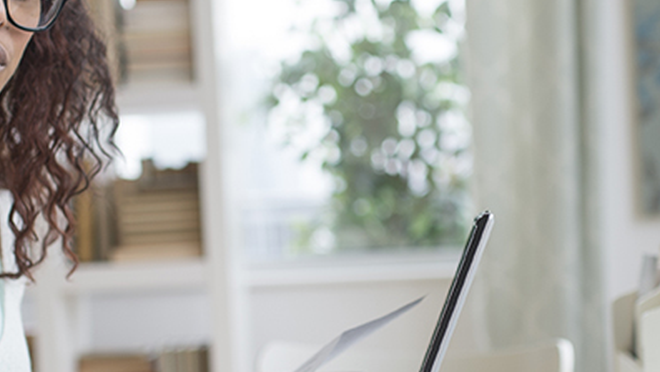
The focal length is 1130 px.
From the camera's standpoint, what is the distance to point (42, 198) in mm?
1519

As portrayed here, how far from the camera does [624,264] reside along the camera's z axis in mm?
3482

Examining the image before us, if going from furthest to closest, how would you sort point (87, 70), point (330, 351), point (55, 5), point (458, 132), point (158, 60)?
point (458, 132)
point (158, 60)
point (87, 70)
point (55, 5)
point (330, 351)

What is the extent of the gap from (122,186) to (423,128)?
3.61 ft

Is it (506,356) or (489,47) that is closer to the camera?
(506,356)

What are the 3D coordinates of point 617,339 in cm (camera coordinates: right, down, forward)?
(52, 28, 203)

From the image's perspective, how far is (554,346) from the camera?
2027 mm

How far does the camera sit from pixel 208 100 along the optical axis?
9.93 ft

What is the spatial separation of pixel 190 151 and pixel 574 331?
4.58 ft

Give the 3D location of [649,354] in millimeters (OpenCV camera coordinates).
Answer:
(415, 219, 1465)

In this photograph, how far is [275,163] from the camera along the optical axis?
3850 millimetres

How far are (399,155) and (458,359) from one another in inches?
65.2

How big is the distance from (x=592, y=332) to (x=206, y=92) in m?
1.38

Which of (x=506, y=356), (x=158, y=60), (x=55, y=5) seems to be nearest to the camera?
(x=55, y=5)

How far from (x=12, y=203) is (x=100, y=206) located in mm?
1636

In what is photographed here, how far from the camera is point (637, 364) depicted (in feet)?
5.39

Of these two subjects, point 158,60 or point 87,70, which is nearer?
point 87,70

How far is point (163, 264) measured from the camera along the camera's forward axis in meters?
3.07

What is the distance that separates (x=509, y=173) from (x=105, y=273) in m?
1.25

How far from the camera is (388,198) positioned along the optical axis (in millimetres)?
3781

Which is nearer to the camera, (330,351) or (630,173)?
(330,351)

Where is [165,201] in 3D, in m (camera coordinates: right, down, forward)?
(-0.45, 0.04, 3.12)

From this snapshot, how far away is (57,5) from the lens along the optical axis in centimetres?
136
